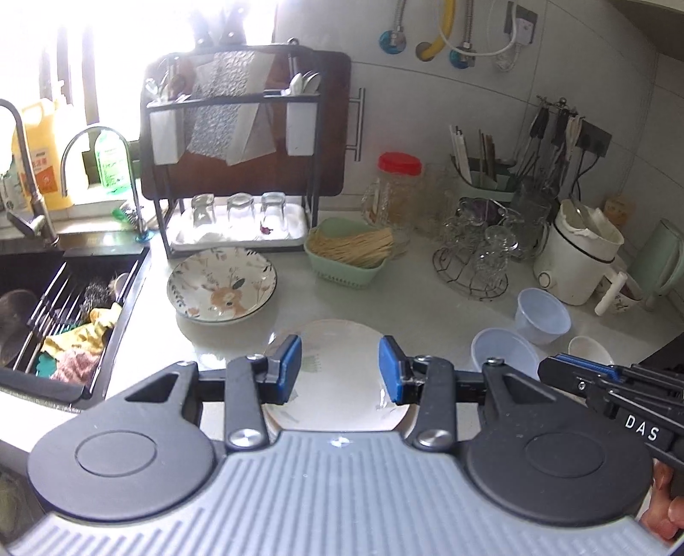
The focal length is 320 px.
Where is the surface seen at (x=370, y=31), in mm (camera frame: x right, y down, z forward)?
(58, -477, 513)

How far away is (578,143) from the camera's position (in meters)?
0.716

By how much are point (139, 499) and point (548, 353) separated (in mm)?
608

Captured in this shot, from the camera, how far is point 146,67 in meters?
0.353

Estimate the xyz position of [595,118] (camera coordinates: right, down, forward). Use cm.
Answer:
(78.6, -46.7, 66.7)

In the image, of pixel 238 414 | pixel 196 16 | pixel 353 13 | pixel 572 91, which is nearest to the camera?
pixel 238 414

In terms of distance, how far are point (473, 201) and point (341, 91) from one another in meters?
0.338

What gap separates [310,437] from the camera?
0.198 ft

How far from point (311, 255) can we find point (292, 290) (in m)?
0.069

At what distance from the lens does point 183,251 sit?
56.8 centimetres

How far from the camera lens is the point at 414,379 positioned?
10.0 cm

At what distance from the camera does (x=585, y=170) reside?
783 mm

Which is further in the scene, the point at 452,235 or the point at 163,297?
the point at 452,235

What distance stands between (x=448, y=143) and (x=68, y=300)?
0.966 m

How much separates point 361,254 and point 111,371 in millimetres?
439

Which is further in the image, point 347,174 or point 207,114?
point 347,174

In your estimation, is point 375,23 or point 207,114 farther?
point 375,23

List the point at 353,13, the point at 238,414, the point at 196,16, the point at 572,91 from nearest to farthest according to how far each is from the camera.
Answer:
the point at 238,414, the point at 196,16, the point at 353,13, the point at 572,91

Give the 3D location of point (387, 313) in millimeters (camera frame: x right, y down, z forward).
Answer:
(76, 72, 521)

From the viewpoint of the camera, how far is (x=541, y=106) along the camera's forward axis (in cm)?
59.7

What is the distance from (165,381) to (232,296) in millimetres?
440

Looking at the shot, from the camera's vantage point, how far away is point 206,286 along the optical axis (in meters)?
0.512

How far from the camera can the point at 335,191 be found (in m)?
0.649
